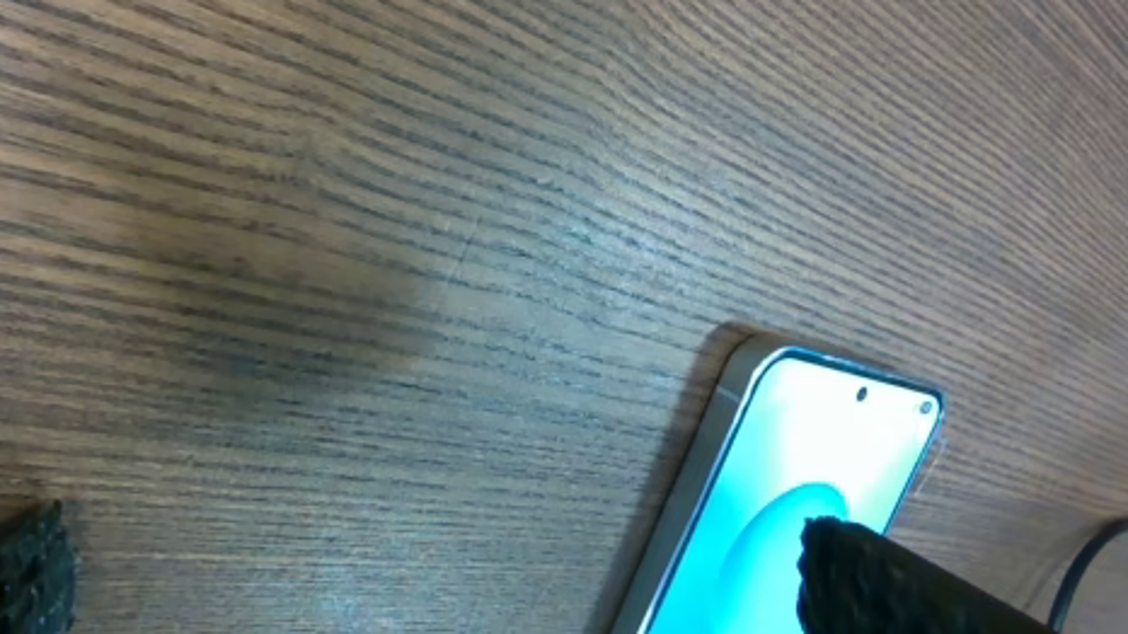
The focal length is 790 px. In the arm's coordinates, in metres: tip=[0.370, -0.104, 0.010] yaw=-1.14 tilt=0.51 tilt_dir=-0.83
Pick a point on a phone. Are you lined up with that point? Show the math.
Phone: at (816, 436)
Going straight down, the gripper lands at: (364, 462)
Offset right in the image: about 0.093 m
Offset up in the image: about -0.015 m (measured parallel to the ground, though from here the point appears above the landing spot)
Image right, in the arm's axes = (cos(yaw), sin(yaw)) = (cos(-1.14), sin(-1.14)) = (0.418, -0.909)
Image up, in the arm's axes = (-sin(yaw), cos(yaw)) = (0.909, 0.418)
Move = offset right * image right + offset up * image up = 0.093 * (0.418, -0.909) + (-0.015) * (0.909, 0.418) = (0.025, -0.091) m
Goal = tip + move = (0.370, -0.104) + (0.025, -0.091) = (0.395, -0.195) m
Length of the move = sqrt(0.025^2 + (-0.091)^2) = 0.094 m
Lined up (within 0.02 m)? 0.094 >= 0.02, so no
